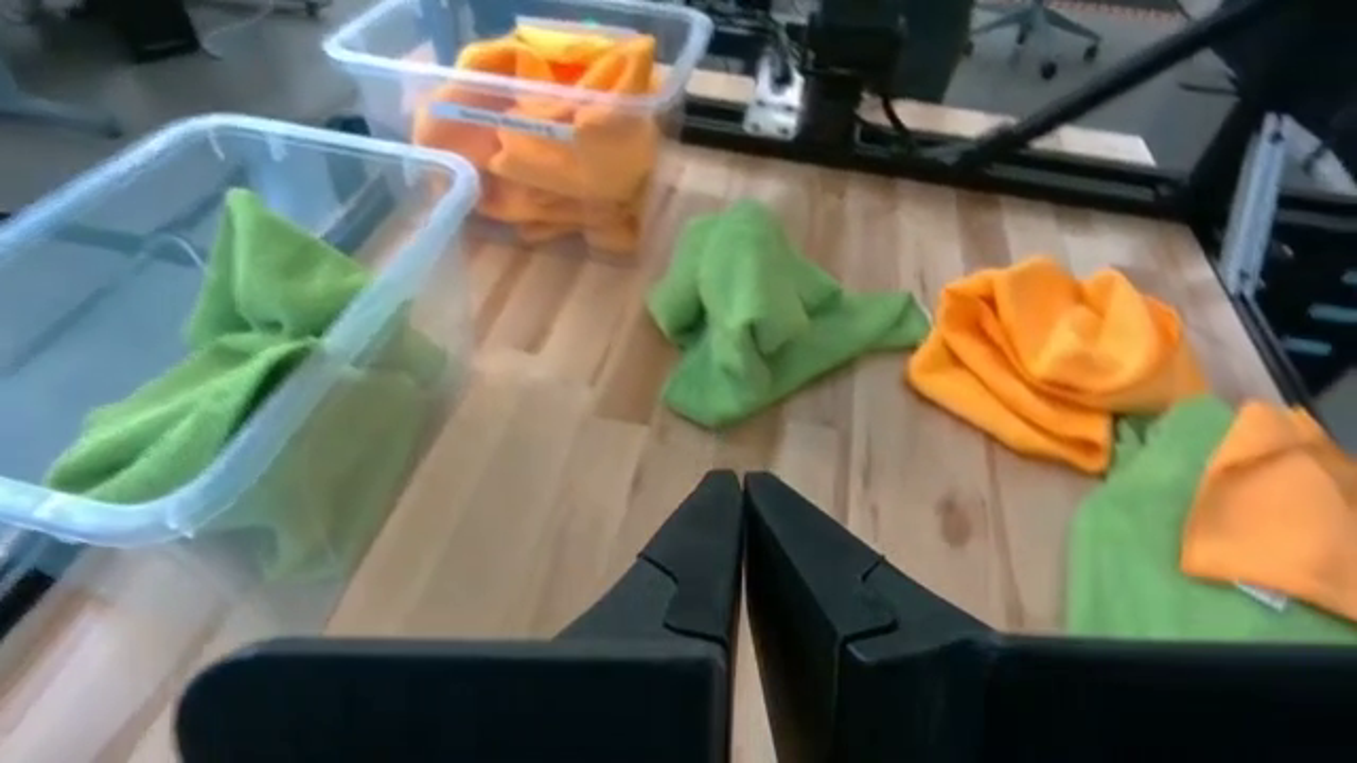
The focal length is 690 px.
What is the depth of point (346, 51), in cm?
47.0
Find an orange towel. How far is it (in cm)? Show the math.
Pixel: (1052, 352)
Endpoints: (944, 289), (1148, 410)
Apparent size = √((1148 - 944)² + (410 - 289)²) = 237 px
Actual size ≈ 15.8 cm
Depth = focal length × actual size / apparent size = 690 × 15.8 / 237 = 46.0 cm
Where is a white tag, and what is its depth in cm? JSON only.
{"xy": [459, 113], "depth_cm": 48.2}
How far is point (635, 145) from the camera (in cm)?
48.7
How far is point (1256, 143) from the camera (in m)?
0.60
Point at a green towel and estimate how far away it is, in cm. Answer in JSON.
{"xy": [755, 314], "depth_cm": 40.6}
